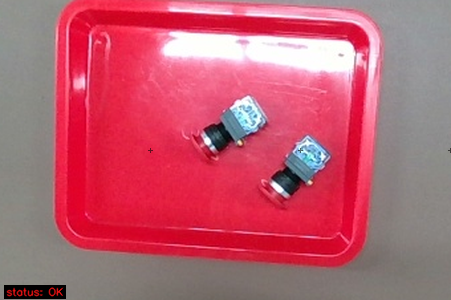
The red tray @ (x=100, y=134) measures 13.0 inches across.
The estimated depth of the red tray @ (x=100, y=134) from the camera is 22.1 inches.
